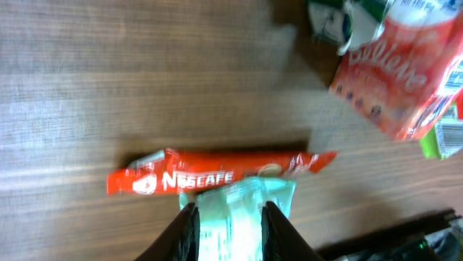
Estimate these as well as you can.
In order to align with the red snack bar near (174,171), should the arm translate left or right? Tell me briefly.

Left, judging by the image.

Measured only along the gripper's pointing direction, how far away from the fingertips is the teal packet near (244,198)? Tell me briefly.

Something like 5 centimetres.

How far must I translate sideways so my jaws align with the teal packet near (244,198)? Tell me briefly.

Probably 1 centimetre right.

Along the gripper's axis, how far is the red snack bar near (174,171) ahead of the jaws? Tell me briefly.

4 centimetres.

